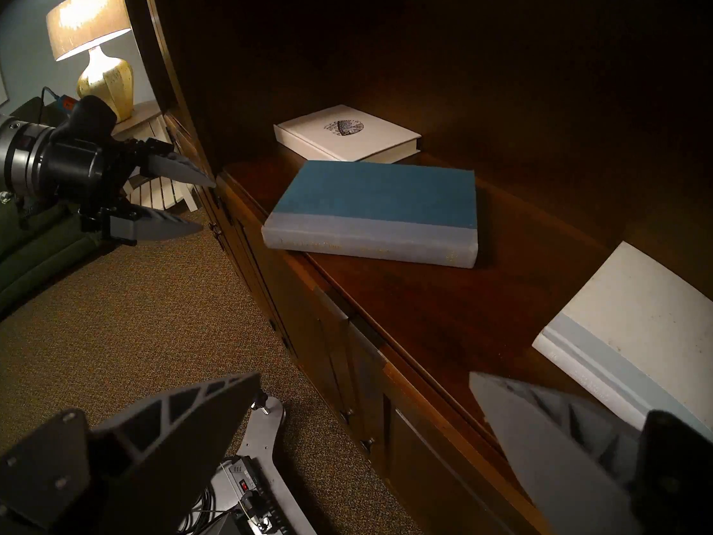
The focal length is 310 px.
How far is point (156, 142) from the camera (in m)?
0.320
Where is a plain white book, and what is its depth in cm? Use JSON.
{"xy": [639, 336], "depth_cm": 24.0}
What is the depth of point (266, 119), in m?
0.544
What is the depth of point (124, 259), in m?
1.599
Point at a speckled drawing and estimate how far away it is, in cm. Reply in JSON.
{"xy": [343, 127], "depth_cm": 53.6}
